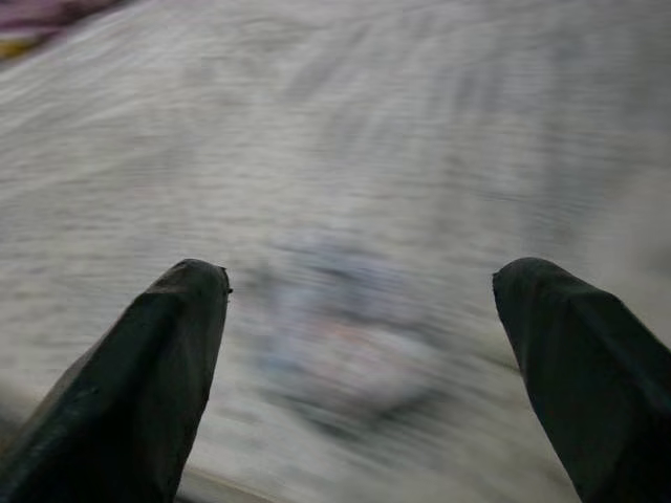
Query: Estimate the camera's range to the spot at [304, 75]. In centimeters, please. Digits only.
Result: 40.7
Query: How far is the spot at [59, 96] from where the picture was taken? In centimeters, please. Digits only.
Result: 43.6
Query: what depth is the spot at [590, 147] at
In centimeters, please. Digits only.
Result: 28.4
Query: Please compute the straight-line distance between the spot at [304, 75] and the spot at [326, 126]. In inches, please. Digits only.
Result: 4.0
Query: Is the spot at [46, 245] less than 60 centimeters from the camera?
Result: yes
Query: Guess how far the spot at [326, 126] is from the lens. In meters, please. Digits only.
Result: 0.335
